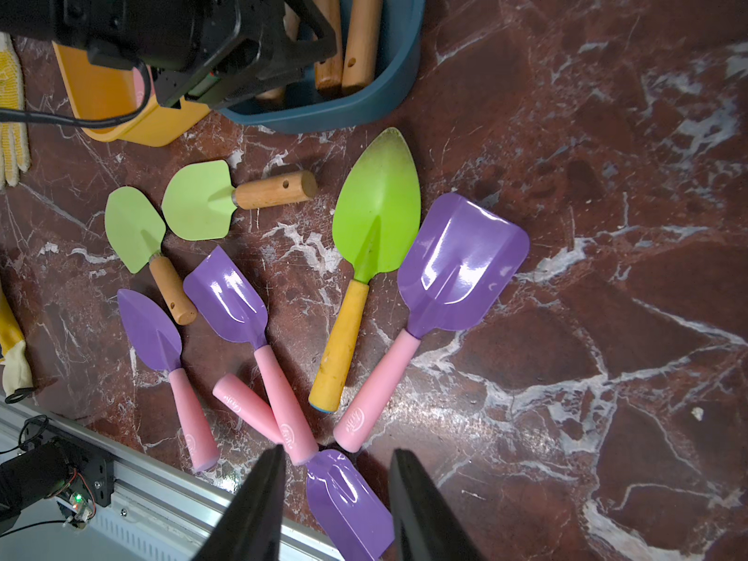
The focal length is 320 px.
(1) Measure the gap from the fingertips to the purple blade at (469, 250). Give it in cm.
Solution: 17.4
(2) Camera view: the purple shovel at (226, 298) left or right of the gripper?
Solution: left
(3) Which way and how far, horizontally and vertically, to line the fingers up with the yellow-orange rounded plastic tub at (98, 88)? Give it in cm. Count right and down as positive.
Solution: -24.9, -11.0
